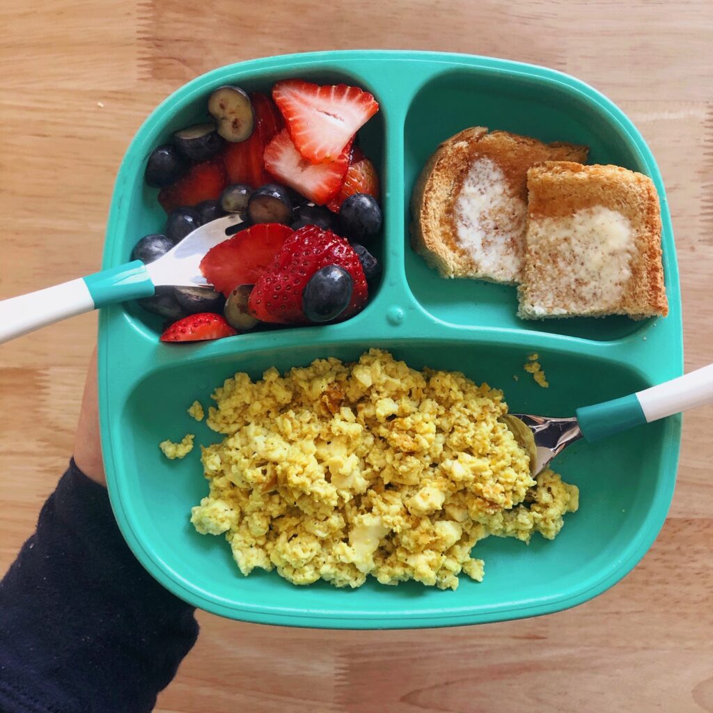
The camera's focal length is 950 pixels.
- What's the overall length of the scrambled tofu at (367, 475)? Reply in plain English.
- Maybe 12.1 cm.
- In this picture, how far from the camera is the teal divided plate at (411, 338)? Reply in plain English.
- I'd estimate 30.0 cm.
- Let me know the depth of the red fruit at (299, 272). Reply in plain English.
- It's roughly 28.6 cm from the lens.
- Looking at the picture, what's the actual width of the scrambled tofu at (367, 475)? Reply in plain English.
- About 7.6 cm across.
